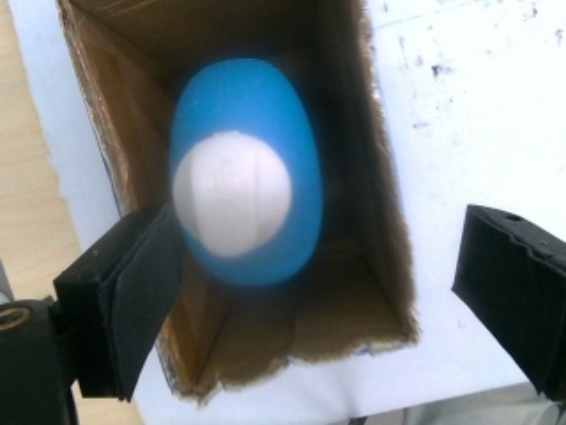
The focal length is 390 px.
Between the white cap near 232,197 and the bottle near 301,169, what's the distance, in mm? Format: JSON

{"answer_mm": 36}

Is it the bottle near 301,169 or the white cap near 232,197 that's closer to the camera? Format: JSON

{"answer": "white cap"}

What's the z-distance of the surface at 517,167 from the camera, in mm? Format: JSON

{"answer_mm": 288}

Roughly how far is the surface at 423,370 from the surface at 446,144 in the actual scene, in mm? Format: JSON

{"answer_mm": 182}

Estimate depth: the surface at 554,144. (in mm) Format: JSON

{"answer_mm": 285}

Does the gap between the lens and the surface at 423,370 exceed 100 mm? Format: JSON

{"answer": true}

